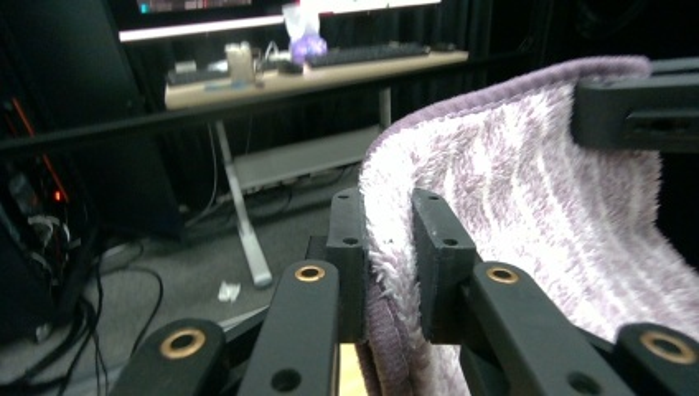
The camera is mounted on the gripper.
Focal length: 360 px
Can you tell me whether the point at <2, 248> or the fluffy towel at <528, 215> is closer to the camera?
The fluffy towel at <528, 215>.
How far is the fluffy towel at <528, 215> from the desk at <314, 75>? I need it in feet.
3.6 feet.
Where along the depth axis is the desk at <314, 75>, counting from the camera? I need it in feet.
3.7 feet.
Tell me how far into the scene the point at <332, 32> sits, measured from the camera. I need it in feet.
5.6 feet.
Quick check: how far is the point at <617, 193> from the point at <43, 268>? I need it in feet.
5.5 feet.
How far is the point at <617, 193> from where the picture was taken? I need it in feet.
0.4 feet.
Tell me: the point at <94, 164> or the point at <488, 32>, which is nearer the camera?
The point at <488, 32>.
